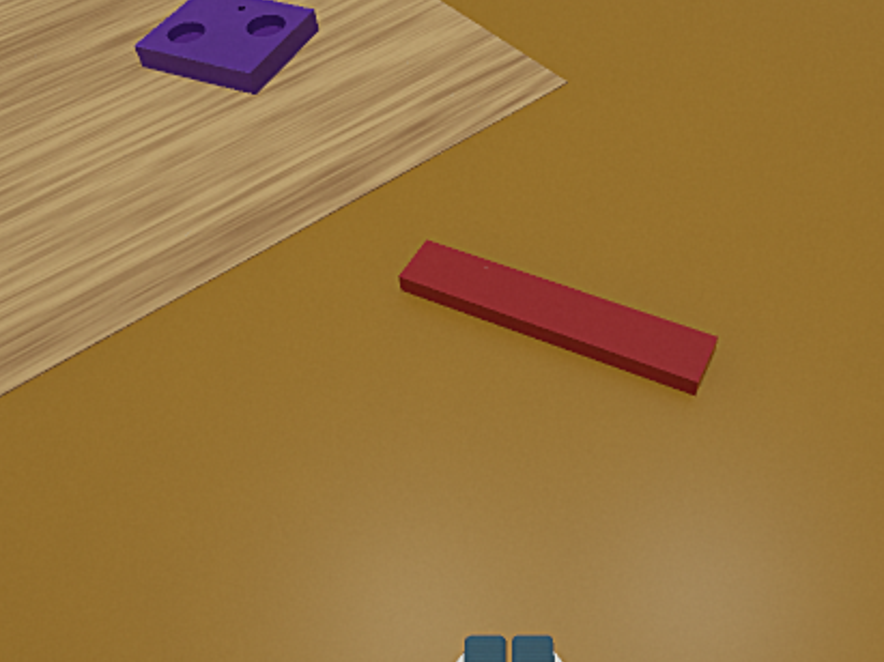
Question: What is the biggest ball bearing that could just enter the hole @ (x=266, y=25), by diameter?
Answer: 2 cm

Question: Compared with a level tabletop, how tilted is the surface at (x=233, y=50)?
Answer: 0 deg

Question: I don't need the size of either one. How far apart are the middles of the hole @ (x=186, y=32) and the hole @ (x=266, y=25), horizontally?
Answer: 5 cm

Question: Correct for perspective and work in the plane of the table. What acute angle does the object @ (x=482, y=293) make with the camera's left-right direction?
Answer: 29 deg

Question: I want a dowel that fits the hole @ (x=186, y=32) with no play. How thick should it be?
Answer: 2 cm

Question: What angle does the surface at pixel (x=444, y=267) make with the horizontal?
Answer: 0 deg

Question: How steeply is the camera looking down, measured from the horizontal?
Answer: 50 deg

